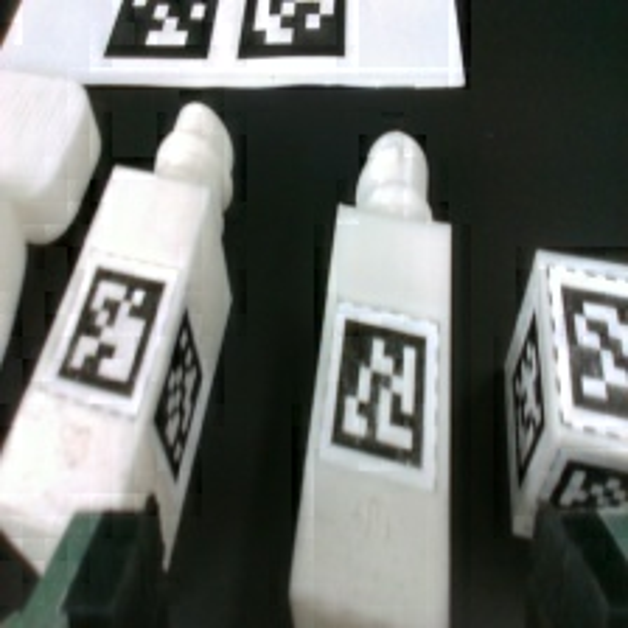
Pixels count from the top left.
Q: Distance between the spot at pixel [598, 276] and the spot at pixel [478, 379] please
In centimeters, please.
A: The distance is about 3.7 centimeters.
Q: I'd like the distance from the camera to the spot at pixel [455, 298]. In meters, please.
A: I'd estimate 0.146 meters.
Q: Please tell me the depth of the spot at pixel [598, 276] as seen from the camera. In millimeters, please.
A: 109 millimeters, roughly.
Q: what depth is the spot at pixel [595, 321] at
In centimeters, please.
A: Depth: 10.5 centimeters.
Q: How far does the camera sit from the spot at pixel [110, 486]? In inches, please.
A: Maybe 3.8 inches.
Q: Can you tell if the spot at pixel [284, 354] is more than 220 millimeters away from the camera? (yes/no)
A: No
